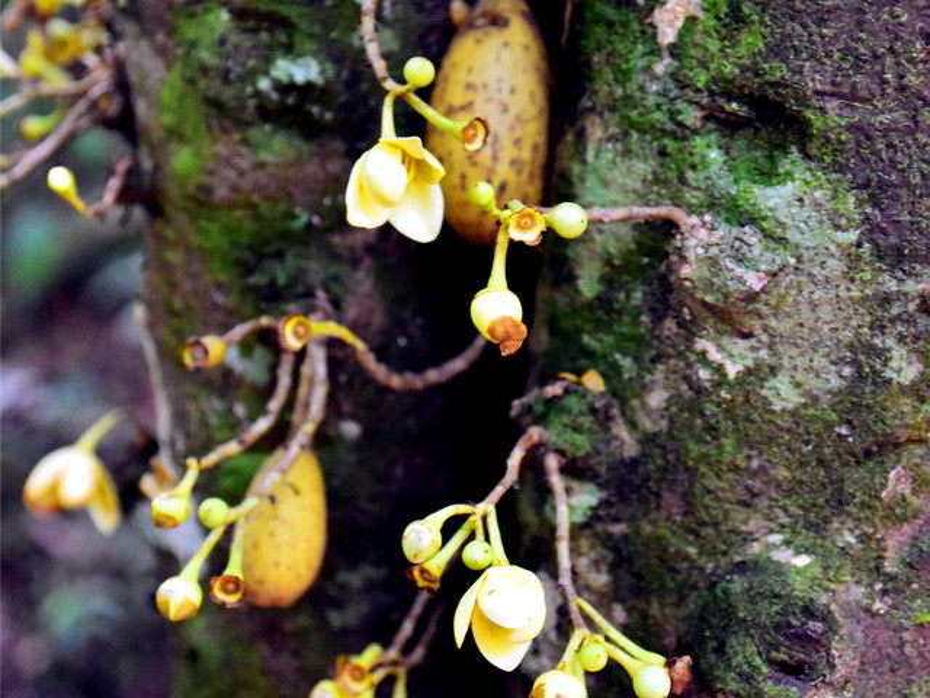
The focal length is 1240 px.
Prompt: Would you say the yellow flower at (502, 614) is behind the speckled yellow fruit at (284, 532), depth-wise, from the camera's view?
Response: no

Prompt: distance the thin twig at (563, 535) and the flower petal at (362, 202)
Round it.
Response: I'd say 5 inches.

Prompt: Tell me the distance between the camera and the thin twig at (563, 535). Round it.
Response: The depth is 17 inches.

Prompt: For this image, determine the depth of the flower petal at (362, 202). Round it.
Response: I'd estimate 16 inches.

